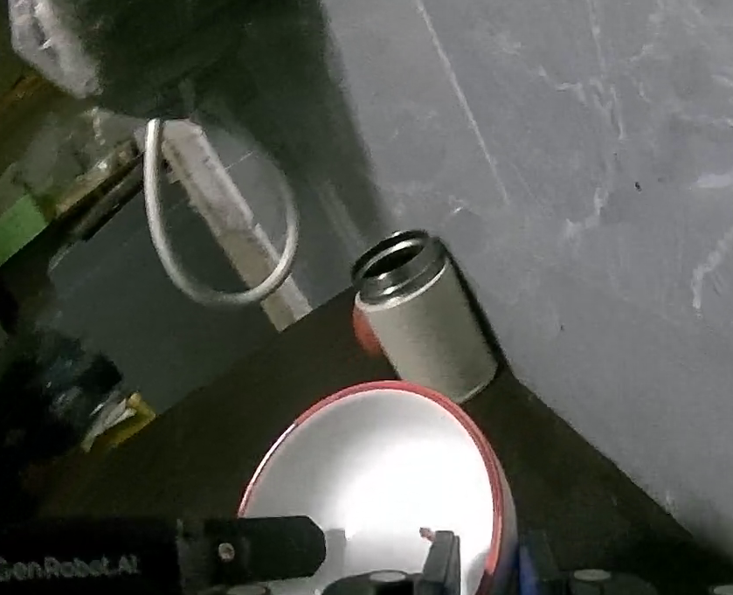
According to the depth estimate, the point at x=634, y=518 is 27.5 cm from the camera.
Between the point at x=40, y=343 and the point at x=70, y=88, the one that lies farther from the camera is the point at x=40, y=343.
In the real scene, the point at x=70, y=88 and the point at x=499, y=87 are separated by 36.5 cm, point to point.
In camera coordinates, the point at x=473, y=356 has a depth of 40.1 cm.
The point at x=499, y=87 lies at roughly 19.7 cm from the camera.
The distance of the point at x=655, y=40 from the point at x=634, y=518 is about 23.6 cm.
